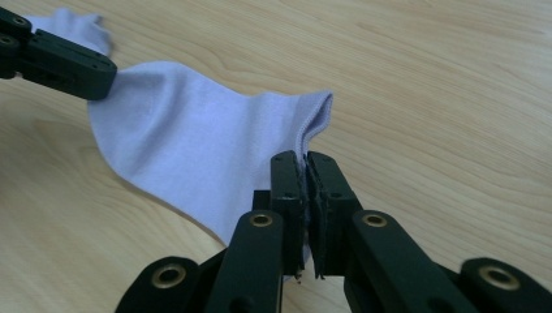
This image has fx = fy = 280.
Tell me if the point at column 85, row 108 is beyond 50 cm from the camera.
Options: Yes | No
No

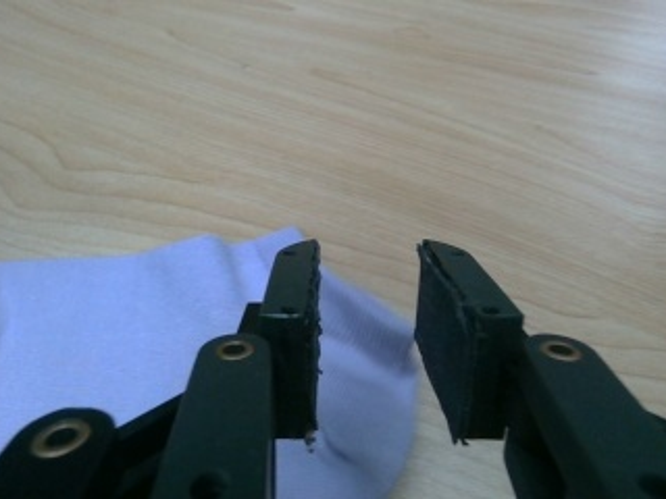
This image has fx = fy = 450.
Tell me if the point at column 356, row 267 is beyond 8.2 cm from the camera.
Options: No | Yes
Yes

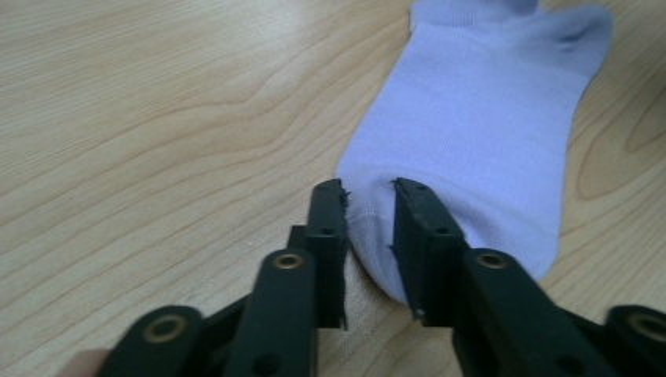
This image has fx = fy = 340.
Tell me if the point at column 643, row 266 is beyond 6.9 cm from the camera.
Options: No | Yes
Yes

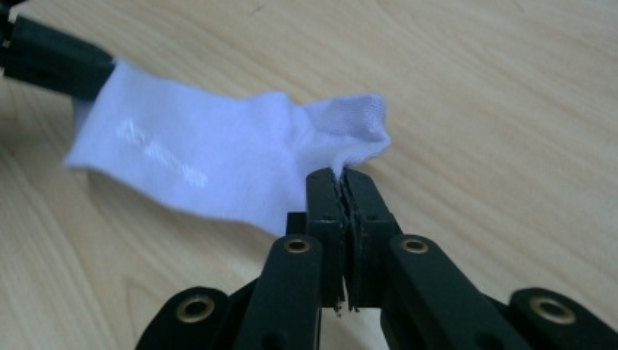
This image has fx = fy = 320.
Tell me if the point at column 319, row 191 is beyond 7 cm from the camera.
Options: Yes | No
Yes

